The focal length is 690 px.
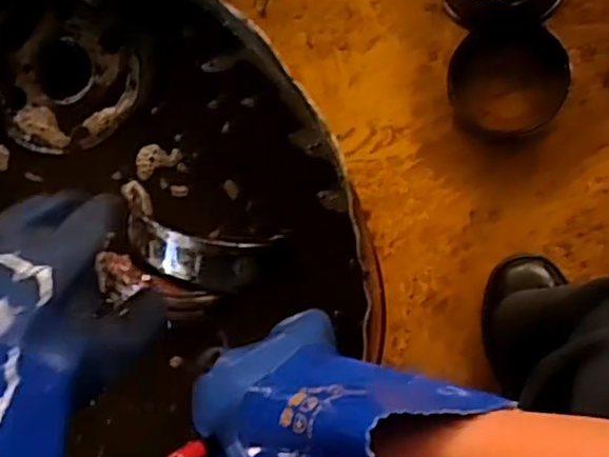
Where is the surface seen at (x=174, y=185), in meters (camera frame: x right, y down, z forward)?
(-0.094, -0.029, 0.517)

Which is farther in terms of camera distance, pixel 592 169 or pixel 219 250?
pixel 592 169

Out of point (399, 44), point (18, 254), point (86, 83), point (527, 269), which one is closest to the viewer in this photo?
point (18, 254)

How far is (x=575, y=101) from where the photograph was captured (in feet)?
2.405

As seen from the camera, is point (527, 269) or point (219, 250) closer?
point (219, 250)

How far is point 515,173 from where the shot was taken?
73.6 cm

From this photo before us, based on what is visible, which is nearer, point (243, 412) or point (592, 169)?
point (243, 412)

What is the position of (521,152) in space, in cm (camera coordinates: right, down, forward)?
(23.3, -8.0, 73.8)

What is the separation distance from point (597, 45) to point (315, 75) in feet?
1.008

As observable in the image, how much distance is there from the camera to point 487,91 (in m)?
0.746

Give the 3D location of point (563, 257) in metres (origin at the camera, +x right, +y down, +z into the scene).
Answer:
(0.273, 0.031, 0.709)

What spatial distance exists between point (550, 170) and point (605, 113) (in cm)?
8.1

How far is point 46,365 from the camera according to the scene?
13.72 inches

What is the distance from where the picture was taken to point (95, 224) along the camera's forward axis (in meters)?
0.404

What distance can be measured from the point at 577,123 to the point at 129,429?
1.779ft

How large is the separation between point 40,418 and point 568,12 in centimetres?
67.5

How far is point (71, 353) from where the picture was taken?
357 mm

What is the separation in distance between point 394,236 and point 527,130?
179mm

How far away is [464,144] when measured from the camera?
2.472 ft

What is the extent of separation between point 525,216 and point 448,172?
9.5 cm

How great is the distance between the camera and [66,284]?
0.371 meters

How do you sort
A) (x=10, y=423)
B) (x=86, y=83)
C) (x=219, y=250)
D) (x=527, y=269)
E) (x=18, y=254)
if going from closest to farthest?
(x=10, y=423) → (x=18, y=254) → (x=219, y=250) → (x=86, y=83) → (x=527, y=269)

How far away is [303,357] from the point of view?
0.363 m
